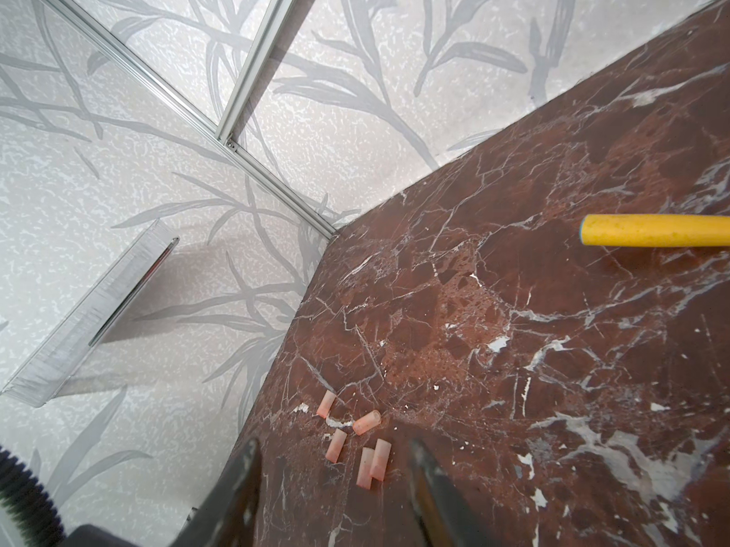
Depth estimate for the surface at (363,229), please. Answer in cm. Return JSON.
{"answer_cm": 75.7}
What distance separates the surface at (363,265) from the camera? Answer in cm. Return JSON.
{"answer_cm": 64.3}
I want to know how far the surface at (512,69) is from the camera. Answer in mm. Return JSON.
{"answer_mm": 511}
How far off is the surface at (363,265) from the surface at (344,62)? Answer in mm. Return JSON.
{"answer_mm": 362}
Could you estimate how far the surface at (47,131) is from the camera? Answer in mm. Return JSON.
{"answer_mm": 570}
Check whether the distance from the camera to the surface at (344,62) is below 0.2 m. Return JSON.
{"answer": false}
